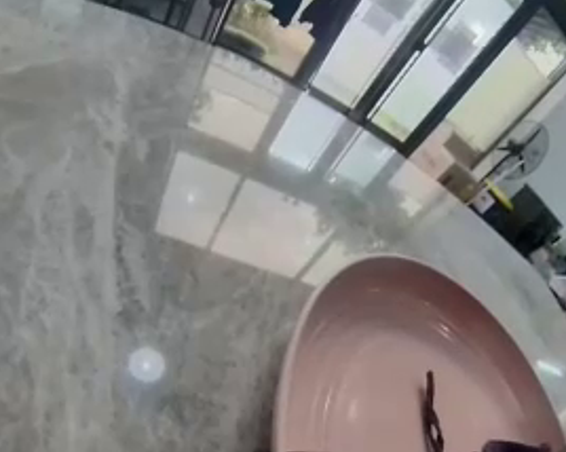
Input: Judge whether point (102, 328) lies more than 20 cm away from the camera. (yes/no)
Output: No.
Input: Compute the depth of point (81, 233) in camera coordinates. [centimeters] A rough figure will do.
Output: Looks like 13 cm.
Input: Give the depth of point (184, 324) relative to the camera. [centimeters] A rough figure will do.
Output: The depth is 13 cm.
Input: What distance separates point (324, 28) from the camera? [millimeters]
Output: Estimated at 2941 mm.
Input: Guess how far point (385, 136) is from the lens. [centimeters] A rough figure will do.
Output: 390 cm from the camera.
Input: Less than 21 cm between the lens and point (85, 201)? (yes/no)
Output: Yes.
